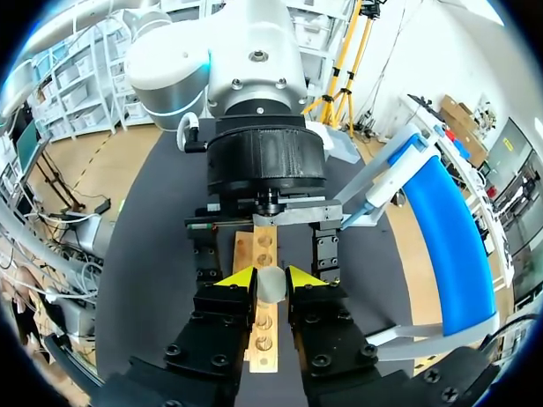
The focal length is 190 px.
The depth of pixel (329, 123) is 174.6 centimeters.
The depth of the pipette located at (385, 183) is 20.8 centimeters.
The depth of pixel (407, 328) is 22.3 centimeters.
